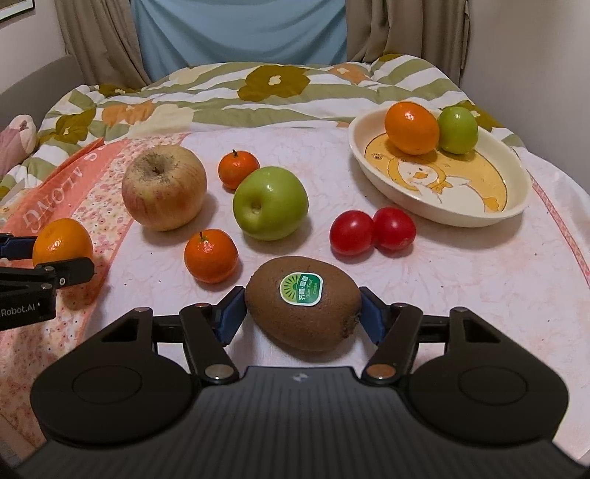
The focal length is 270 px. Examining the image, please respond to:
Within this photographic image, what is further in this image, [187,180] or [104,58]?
[104,58]

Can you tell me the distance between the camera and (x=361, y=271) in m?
0.187

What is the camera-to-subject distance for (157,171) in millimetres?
189

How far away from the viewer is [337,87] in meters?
0.771

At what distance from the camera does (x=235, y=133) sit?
0.332 meters

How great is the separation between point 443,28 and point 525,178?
4.342 feet

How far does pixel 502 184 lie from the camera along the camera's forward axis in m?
0.238

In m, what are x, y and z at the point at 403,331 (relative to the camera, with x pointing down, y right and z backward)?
(0.032, 0.032, -0.076)

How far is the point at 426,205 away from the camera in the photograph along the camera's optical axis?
184 millimetres

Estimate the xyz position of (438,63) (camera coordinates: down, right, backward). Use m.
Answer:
(-0.861, 0.738, -1.130)

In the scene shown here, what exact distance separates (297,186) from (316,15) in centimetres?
142.1

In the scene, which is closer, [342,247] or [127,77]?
[342,247]

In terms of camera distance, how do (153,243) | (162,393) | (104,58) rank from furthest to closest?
(104,58) > (153,243) > (162,393)

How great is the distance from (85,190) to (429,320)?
1.241 feet

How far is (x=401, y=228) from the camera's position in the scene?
18.5 centimetres

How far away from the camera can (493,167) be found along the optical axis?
25.8cm

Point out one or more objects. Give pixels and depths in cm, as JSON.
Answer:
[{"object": "flowered quilt", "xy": [221, 95], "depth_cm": 86.7}, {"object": "big red-yellow apple", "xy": [163, 187], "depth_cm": 18.2}, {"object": "green apple", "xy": [270, 202], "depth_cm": 18.0}, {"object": "brown kiwi", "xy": [303, 303], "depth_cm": 11.5}, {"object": "small green fruit", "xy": [457, 128], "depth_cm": 25.2}, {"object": "cream oval dish", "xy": [479, 217], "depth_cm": 17.0}]

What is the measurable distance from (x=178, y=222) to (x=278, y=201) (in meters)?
0.084
